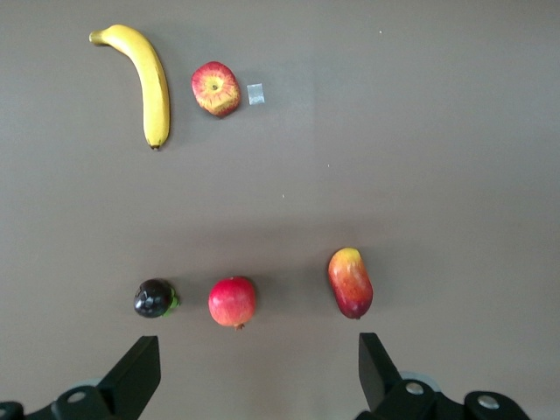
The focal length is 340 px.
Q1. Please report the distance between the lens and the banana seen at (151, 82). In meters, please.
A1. 0.496

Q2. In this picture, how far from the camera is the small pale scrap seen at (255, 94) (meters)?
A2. 0.536

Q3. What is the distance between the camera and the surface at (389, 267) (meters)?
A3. 0.593

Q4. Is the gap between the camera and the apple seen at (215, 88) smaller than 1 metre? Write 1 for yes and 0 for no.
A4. 1

